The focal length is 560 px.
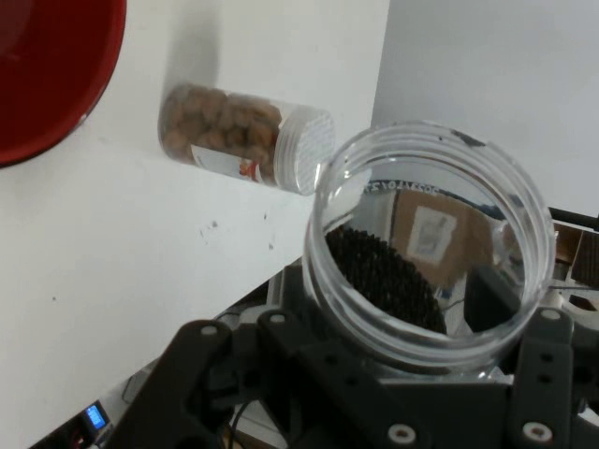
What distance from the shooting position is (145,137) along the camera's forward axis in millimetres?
420

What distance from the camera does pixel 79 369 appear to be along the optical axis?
420 millimetres

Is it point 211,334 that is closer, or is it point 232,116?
point 211,334

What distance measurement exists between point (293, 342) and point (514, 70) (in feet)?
3.444

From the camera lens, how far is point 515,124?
3.661ft

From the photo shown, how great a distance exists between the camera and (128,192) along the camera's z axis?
1.374ft

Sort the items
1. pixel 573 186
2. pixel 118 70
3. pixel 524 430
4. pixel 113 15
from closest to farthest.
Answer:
pixel 524 430 → pixel 113 15 → pixel 118 70 → pixel 573 186

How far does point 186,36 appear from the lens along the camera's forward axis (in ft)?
1.419

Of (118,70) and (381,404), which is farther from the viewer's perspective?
(118,70)

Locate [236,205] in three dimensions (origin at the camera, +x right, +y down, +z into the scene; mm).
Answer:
(-63, -18, 560)

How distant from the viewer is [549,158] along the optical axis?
1.124 metres

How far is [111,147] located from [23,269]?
0.326 feet

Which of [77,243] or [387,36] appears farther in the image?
[387,36]

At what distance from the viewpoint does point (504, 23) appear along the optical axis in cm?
100.3

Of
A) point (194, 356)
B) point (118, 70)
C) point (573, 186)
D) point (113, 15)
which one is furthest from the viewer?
point (573, 186)

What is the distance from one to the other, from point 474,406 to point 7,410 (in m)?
0.353

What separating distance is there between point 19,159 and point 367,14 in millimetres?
568

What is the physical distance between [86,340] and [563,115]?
952 millimetres

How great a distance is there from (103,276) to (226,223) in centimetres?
15.6

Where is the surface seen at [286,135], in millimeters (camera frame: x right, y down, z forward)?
(-9, -61, 387)

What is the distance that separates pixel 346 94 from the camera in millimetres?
737

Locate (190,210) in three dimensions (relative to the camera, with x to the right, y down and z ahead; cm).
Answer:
(-9.6, -1.2, 49.4)

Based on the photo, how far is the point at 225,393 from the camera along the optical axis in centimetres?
13.8
